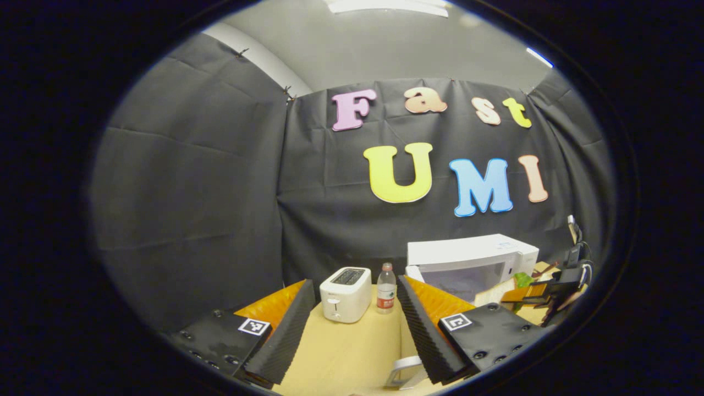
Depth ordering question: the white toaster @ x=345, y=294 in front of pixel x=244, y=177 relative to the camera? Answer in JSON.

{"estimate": true}

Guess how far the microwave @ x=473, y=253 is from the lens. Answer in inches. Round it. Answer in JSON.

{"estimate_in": 17}

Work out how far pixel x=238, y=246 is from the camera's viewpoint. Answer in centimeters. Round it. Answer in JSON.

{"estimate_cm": 65}

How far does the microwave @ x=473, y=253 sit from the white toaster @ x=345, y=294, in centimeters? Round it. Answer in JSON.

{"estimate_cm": 42}

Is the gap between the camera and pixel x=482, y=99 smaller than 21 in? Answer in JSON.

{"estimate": false}

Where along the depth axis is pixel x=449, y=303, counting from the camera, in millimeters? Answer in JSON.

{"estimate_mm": 84}

